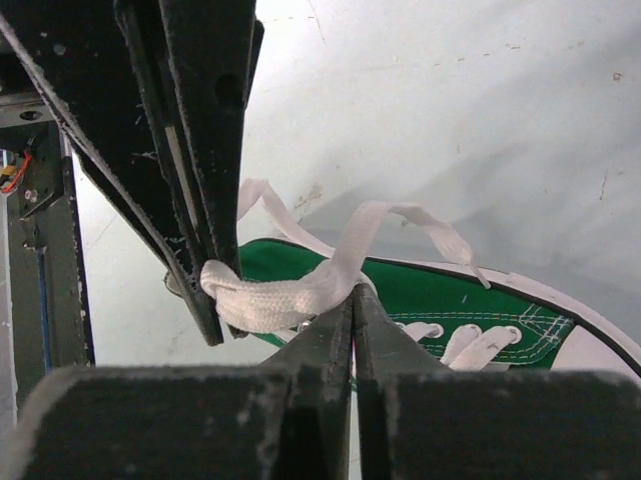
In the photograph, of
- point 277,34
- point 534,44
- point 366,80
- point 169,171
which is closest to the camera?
point 169,171

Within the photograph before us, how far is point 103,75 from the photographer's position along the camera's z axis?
0.092 meters

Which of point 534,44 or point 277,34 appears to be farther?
point 277,34

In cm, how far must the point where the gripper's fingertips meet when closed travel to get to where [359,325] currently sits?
4.4

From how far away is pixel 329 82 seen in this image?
309 millimetres

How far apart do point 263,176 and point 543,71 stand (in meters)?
0.199

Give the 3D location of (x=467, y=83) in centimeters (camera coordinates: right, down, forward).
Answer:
(8.8, -9.4, 25.3)

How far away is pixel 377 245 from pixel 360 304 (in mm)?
152

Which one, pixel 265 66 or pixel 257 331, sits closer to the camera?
pixel 257 331

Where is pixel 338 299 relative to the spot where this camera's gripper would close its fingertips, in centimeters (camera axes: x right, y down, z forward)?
(-0.6, -0.2, -2.9)

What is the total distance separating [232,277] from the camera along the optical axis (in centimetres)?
12.3

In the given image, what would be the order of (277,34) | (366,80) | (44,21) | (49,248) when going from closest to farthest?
(44,21) → (366,80) → (277,34) → (49,248)

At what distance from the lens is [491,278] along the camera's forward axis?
0.207 meters

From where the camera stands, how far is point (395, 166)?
0.890 feet

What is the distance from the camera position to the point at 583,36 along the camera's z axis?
8.70 inches

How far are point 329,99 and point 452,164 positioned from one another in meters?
0.106

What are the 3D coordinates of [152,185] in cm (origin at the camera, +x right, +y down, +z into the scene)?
(-4.1, -1.3, 11.0)

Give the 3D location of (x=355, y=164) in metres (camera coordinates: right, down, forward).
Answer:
(0.024, -0.050, 0.288)

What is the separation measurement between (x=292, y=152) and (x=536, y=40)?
17.2cm

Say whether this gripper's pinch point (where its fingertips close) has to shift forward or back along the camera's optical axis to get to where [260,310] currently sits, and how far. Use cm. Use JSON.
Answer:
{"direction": "back", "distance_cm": 3.3}

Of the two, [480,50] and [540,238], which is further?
[480,50]

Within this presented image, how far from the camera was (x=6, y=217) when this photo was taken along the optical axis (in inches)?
20.82

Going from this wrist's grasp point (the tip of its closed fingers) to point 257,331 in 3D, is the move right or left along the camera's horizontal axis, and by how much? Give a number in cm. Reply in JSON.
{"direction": "left", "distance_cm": 2.8}

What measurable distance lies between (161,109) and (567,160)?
203 mm

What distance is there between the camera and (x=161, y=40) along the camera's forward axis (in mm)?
95

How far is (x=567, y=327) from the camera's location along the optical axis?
0.581ft

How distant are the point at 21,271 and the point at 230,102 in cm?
49.6
